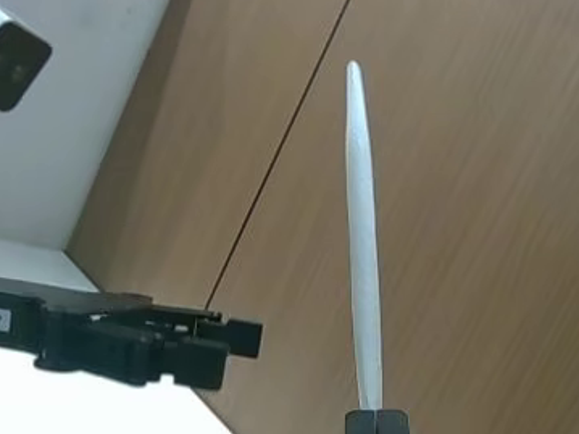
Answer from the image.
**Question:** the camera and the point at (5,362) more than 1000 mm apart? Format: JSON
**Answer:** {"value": false}

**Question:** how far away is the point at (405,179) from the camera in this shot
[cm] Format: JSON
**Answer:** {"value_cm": 62.8}

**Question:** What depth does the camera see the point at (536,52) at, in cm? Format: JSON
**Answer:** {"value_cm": 56.2}

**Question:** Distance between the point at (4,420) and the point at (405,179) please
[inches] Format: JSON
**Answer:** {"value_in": 16.9}

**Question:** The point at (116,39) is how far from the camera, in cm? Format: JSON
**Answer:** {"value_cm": 99.0}

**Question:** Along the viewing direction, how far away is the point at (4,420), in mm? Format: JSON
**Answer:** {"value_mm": 555}

